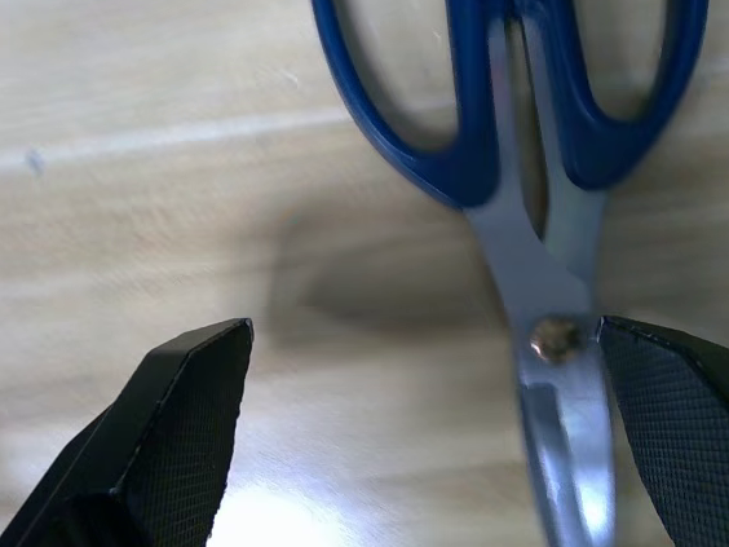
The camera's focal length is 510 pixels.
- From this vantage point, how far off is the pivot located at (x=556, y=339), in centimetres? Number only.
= 10.3
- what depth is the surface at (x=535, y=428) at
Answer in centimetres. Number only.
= 10.4
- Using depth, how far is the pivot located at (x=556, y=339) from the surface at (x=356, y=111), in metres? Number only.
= 0.062
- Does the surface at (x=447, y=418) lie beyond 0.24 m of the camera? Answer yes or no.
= no
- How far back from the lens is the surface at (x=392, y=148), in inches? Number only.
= 4.1
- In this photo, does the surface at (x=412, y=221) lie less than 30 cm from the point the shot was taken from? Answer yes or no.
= yes
